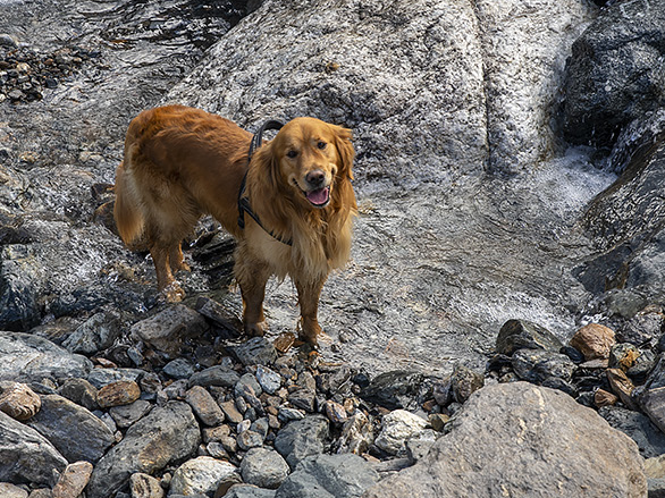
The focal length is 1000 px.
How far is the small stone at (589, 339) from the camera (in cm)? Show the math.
Edges: (569, 342), (615, 342)
True size ≈ 23.2 cm
Size in the image = 615 − 569 = 46 px
Distance = focal length × true size / size in the image = 1000 × 23.2 / 46 = 504.3 cm
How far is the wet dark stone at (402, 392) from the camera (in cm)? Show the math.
Edges: (360, 394), (434, 383)
True size ≈ 35.8 cm
Size in the image = √((434 − 360)² + (394 − 383)²) = 75 px
Distance = focal length × true size / size in the image = 1000 × 35.8 / 75 = 477.3 cm
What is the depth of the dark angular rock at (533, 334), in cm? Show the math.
Edges: (495, 344), (562, 344)
True size ≈ 34.9 cm
Size in the image = 562 − 495 = 67 px
Distance = focal length × true size / size in the image = 1000 × 34.9 / 67 = 520.9 cm
